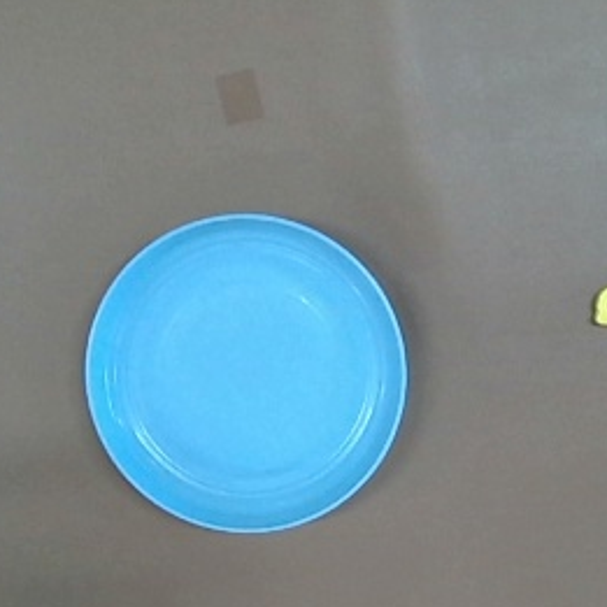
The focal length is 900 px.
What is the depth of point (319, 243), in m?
0.548
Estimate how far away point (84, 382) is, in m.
0.580
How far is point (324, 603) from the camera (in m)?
0.605
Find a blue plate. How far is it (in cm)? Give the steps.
Location: (247, 350)
Endpoints: (87, 373), (405, 373)
Size in pixels = 405 - 87 = 318 px
True size ≈ 19.7 cm
Distance from the camera = focal length × true size / size in pixels = 900 × 19.7 / 318 = 55.8 cm
